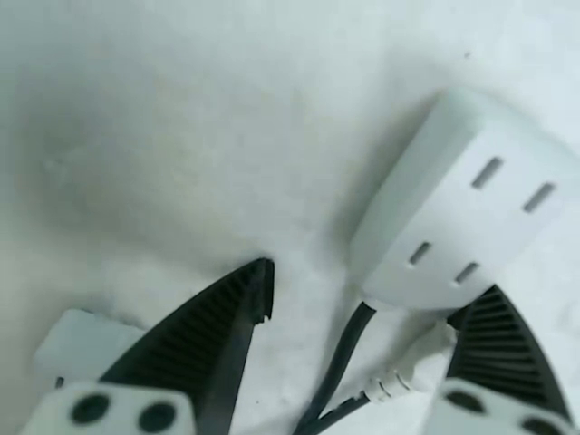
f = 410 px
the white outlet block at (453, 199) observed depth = 9.7 centimetres
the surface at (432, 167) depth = 9.6 centimetres
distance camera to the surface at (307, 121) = 10.8 centimetres
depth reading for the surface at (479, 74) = 10.0 centimetres
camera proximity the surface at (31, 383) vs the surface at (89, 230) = the surface at (89, 230)
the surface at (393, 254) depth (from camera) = 10.5 centimetres
